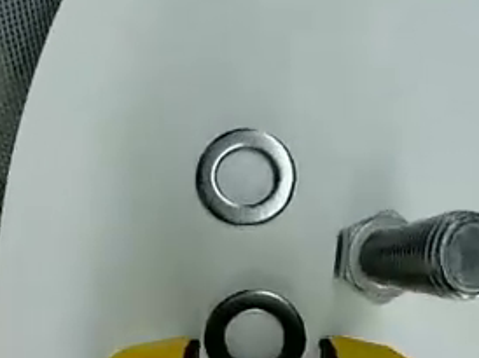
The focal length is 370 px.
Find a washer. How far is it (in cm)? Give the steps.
Position in the image: (229, 212)
Endpoints: (196, 177), (294, 177)
Apparent size = 294 - 196 = 98 px
Physical size ≈ 3.7 cm
Distance from the camera = focal length · physical size / apparent size = 370 · 3.7 / 98 = 14.0 cm
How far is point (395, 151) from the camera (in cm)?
13.8
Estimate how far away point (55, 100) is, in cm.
14.8
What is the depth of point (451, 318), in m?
0.12
